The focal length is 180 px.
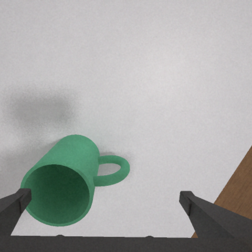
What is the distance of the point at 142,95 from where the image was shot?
22.5 cm

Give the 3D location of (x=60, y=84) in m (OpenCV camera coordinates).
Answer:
(-0.083, -0.052, 0.215)

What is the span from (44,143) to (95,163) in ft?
0.281

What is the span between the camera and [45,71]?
0.210 m

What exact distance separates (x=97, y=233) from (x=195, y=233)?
144.4 cm

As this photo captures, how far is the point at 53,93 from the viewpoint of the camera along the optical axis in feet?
0.709

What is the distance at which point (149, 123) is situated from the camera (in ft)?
0.766

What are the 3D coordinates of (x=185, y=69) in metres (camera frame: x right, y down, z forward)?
(0.071, -0.068, 0.222)

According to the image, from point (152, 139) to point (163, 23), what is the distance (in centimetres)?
14.0

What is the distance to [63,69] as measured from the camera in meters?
0.211

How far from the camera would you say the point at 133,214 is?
0.261 metres

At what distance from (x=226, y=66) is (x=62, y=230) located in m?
0.318

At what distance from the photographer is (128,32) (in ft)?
0.683

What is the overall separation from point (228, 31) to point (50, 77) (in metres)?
0.217

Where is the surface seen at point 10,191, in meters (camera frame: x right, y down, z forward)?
(-0.167, 0.095, 0.240)

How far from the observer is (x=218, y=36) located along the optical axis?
0.712ft

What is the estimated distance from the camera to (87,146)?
206 mm
